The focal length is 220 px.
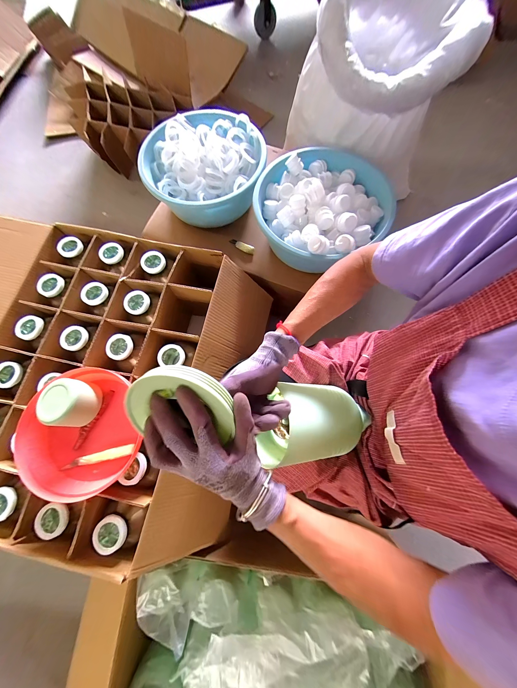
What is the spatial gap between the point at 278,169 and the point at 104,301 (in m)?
0.64

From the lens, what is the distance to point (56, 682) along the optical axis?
641 millimetres

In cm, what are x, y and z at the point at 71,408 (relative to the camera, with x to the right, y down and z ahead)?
(-34.4, 11.9, 40.7)

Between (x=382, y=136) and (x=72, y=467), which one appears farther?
(x=382, y=136)

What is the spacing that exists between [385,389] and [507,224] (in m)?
0.20

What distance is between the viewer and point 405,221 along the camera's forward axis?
154.6 centimetres

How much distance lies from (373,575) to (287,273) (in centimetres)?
68.3

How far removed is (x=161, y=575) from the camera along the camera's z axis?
0.50 metres

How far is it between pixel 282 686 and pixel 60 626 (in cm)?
75.8

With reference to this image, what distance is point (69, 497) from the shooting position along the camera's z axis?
39.7 cm

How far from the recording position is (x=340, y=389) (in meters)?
0.42

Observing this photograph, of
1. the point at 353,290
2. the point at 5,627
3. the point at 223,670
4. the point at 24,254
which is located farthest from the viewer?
the point at 5,627

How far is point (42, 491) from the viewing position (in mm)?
394

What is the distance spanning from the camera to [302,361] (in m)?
0.46

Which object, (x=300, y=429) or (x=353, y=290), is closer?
(x=300, y=429)

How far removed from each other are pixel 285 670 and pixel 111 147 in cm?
203.1

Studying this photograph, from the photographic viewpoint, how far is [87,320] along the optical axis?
57.0cm

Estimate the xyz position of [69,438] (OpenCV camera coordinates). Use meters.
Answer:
(-0.389, 0.194, 0.454)

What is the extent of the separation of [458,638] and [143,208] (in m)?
1.69

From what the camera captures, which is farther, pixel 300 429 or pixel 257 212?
pixel 257 212

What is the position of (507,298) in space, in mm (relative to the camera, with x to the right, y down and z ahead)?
(199, -37, 176)

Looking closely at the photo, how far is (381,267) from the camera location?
0.31m

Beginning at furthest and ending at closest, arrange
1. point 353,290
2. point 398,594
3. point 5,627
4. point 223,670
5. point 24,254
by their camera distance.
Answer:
point 5,627 > point 24,254 > point 223,670 > point 353,290 > point 398,594
